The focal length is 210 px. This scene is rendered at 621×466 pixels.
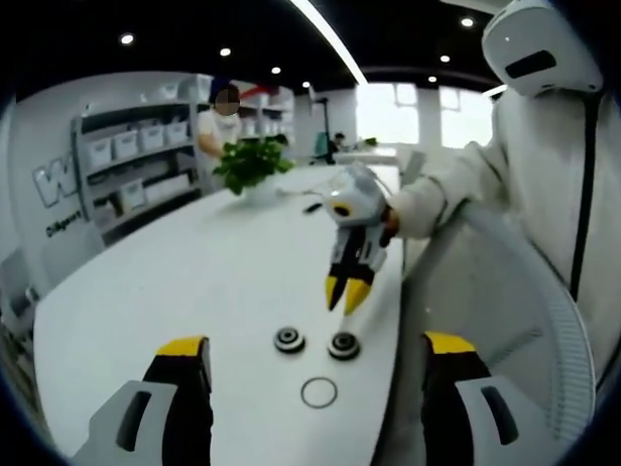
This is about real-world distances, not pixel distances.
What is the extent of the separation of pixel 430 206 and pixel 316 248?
0.995 ft

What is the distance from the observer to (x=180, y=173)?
8.435 ft

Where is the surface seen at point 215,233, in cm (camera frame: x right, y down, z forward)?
(-33.3, 0.0, 69.9)

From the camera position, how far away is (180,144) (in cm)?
192.2

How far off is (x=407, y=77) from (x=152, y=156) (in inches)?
215.75

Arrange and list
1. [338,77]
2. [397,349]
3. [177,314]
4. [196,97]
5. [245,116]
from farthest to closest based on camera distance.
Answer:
[338,77] → [245,116] → [196,97] → [177,314] → [397,349]

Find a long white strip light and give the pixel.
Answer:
(322, 31)

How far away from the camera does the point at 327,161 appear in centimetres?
220.1

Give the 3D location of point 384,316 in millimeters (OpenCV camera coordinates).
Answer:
(119, 133, 313)

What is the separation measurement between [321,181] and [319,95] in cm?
478.4

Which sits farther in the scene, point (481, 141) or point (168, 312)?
point (481, 141)

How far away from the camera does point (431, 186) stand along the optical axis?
1.055ft

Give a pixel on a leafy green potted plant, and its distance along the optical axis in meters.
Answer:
(251,162), 0.832 meters

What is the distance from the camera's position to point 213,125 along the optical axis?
135.3 centimetres

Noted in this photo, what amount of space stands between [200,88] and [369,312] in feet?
9.920

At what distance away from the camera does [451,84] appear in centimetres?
341.0

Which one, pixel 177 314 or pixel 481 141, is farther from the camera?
pixel 481 141

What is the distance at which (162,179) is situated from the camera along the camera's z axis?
2336 mm

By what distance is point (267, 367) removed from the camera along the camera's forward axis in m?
0.245
